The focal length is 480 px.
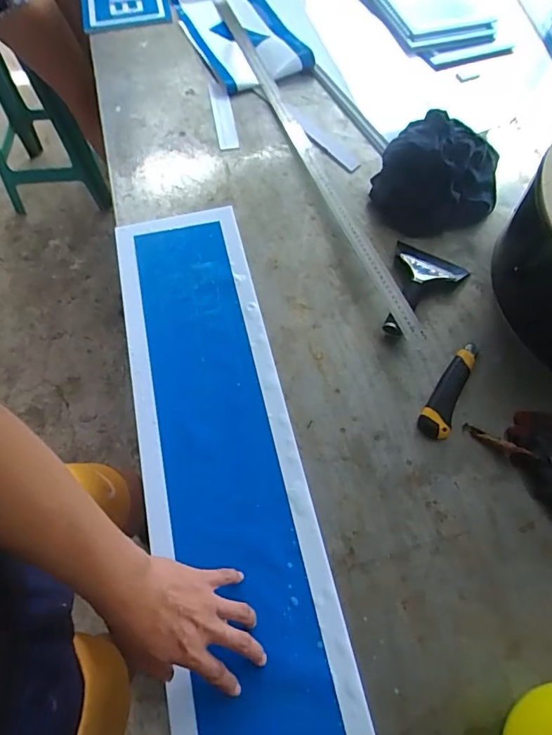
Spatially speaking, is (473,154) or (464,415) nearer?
(464,415)

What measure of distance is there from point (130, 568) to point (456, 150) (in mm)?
761

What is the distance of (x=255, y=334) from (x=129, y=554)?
372 mm

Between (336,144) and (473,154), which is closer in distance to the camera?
(473,154)

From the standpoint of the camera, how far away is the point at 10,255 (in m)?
1.70

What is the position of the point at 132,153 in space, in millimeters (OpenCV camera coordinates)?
(-262, -391, 871)

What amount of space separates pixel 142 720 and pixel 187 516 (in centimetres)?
84.3

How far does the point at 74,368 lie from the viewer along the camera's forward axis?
1.52 metres

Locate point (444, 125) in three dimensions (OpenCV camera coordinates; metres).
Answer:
(0.268, -0.385, 0.755)

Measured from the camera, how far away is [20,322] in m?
1.58

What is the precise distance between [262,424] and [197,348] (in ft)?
0.50

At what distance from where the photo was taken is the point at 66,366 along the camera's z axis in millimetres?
1523

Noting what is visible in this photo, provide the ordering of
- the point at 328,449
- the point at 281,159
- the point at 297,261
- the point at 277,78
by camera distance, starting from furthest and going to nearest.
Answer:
the point at 277,78, the point at 281,159, the point at 297,261, the point at 328,449

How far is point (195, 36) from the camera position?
1045 millimetres

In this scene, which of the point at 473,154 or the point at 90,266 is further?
the point at 90,266

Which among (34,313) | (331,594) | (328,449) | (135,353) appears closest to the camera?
(331,594)

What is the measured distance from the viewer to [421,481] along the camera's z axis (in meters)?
0.60

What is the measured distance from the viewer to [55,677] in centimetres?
44.9

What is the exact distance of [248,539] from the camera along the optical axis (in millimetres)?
567

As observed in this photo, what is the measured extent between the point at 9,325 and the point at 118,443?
0.58 metres

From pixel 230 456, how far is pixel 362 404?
0.630 feet

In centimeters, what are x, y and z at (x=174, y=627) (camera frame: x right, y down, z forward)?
(-9.3, 23.8, 43.7)

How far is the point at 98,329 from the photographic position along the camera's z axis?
1.56 metres
